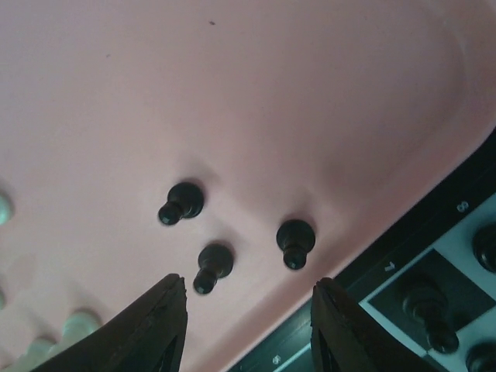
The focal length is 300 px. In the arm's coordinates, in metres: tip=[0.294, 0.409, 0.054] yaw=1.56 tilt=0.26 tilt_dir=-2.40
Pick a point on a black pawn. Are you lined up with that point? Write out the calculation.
Black pawn: at (184, 203)
Going straight down, the gripper lands at: (267, 243)
Error right in the image ≈ -0.033 m
Error up in the image ≈ 0.019 m
Image right, in the arm's axes = (cos(yaw), sin(yaw)) = (cos(1.56), sin(1.56)) = (0.011, 1.000)
Image up, in the arm's axes = (-sin(yaw), cos(yaw)) = (-1.000, 0.011)
Move = error right × image right + error up × image up = -0.033 × (0.011, 1.000) + 0.019 × (-1.000, 0.011) = (-0.019, -0.033) m
New position = tip + move = (0.294, 0.409) + (-0.019, -0.033) = (0.275, 0.376) m
Length of the move = √((-0.019)² + (-0.033)²) = 0.038 m
Lined up (within 0.02 m)? 0.038 ≥ 0.02, so no
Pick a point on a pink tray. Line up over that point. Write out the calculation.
Pink tray: at (322, 111)
Going straight down, the gripper lands at: (267, 243)
Error right in the image ≈ 0.019 m
Error up in the image ≈ 0.055 m
Image right, in the arm's axes = (cos(yaw), sin(yaw)) = (cos(1.56), sin(1.56)) = (0.011, 1.000)
Image up, in the arm's axes = (-sin(yaw), cos(yaw)) = (-1.000, 0.011)
Move = error right × image right + error up × image up = 0.019 × (0.011, 1.000) + 0.055 × (-1.000, 0.011) = (-0.055, 0.020) m
New position = tip + move = (0.294, 0.409) + (-0.055, 0.020) = (0.239, 0.429) m
Length of the move = √((-0.055)² + 0.020²) = 0.059 m
Lined up already (within 0.02 m)? 0.059 ≥ 0.02, so no
